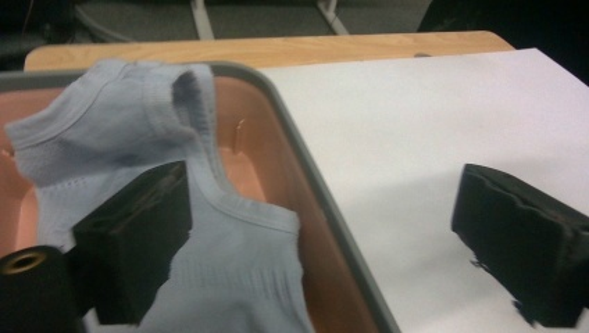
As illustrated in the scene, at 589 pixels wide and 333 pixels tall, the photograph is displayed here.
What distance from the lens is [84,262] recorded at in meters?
0.063

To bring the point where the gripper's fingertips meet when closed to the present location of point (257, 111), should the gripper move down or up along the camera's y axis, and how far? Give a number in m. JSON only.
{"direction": "up", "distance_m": 0.045}

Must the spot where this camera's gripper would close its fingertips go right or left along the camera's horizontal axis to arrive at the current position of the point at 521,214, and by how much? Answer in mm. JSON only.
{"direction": "right", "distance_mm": 43}

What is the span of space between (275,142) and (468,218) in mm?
153

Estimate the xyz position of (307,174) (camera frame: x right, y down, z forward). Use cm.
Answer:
(0.8, 0.4, 18.4)

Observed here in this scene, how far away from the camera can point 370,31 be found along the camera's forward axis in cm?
177.5

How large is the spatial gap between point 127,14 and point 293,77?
146.5cm

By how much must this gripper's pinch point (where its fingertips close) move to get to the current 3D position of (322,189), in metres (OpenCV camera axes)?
(0.006, 0.011, 0.061)

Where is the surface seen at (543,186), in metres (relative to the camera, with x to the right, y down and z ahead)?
(0.284, 0.022, 0.341)

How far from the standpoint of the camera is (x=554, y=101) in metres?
0.461

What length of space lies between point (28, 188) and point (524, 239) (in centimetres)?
29.2

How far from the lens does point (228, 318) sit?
5.90 inches

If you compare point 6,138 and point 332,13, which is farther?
point 332,13

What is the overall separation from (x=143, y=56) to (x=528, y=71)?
600mm

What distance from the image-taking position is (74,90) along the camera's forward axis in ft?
0.492

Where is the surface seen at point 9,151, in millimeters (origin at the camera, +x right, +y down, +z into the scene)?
(-190, -10, 199)

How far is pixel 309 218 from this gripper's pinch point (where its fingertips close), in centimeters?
8.1

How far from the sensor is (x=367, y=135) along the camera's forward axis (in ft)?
1.102

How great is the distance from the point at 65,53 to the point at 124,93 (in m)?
0.290

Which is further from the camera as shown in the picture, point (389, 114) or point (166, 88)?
point (389, 114)

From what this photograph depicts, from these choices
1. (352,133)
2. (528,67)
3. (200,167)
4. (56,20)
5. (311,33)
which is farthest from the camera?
(311,33)

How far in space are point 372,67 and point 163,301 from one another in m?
0.384

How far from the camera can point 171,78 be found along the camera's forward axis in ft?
0.515

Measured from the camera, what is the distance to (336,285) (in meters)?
0.165

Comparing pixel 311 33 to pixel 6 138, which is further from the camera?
pixel 311 33

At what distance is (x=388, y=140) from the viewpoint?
336mm

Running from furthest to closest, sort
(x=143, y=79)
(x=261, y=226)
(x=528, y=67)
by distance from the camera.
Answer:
1. (x=528, y=67)
2. (x=261, y=226)
3. (x=143, y=79)
